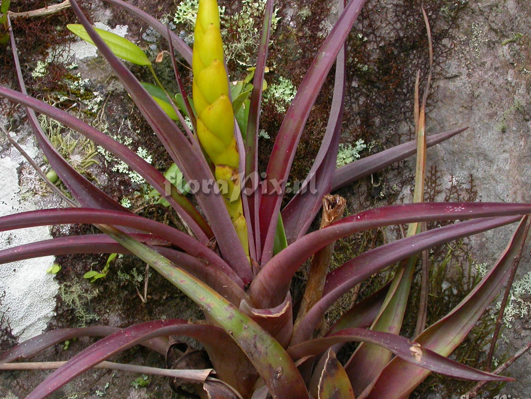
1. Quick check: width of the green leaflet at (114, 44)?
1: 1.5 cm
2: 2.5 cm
1
